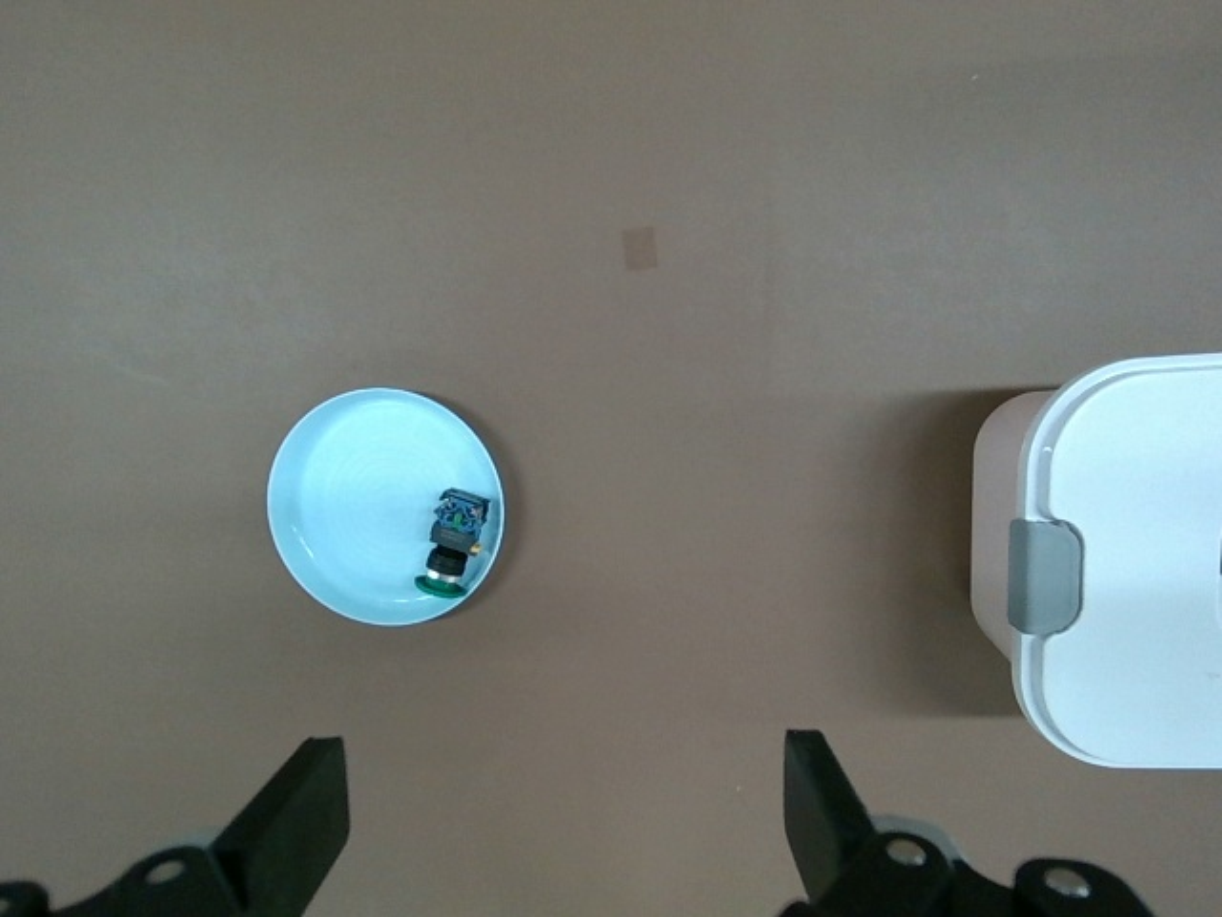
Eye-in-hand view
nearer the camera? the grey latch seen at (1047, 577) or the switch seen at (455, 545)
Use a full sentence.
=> In the depth comparison of the grey latch seen at (1047, 577) and the switch seen at (455, 545), the closer one is the grey latch.
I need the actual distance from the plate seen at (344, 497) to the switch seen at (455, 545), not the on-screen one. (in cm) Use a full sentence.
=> The direct distance between the plate seen at (344, 497) and the switch seen at (455, 545) works out to 10.5cm.
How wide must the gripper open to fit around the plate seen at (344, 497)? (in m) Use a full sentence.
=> Side to side, the width of the plate seen at (344, 497) is about 0.187m.
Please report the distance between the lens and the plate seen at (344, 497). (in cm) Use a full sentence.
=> The plate seen at (344, 497) is at a depth of 58.1cm.
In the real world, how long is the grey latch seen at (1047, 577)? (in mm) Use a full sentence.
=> Measured end to end, the grey latch seen at (1047, 577) is approximately 65mm.
